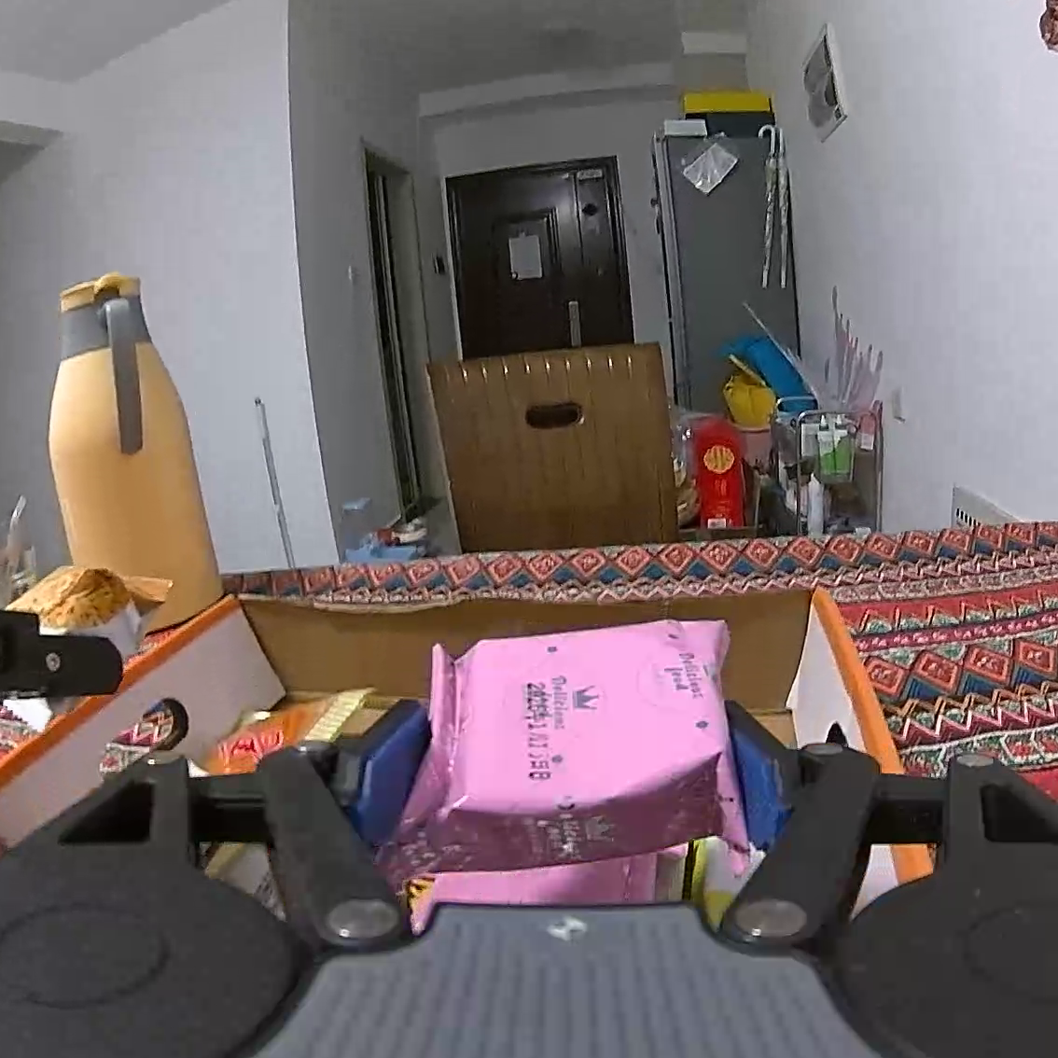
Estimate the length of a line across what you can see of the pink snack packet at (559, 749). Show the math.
Real size ≈ 5.3 cm
Opposite edges: (423, 760), (728, 736)
Size in the image = √((728 - 423)² + (760 - 736)²) = 306 px
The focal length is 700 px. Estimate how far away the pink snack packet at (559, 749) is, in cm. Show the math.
Distance = focal length × real size / size in the image = 700 × 5.3 / 306 = 12.1 cm
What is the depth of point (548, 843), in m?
0.111
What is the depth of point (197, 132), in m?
2.260
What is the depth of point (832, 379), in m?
2.301
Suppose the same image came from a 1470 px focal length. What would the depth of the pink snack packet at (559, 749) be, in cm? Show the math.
Distance = focal length × real size / size in the image = 1470 × 5.3 / 306 = 25.5 cm
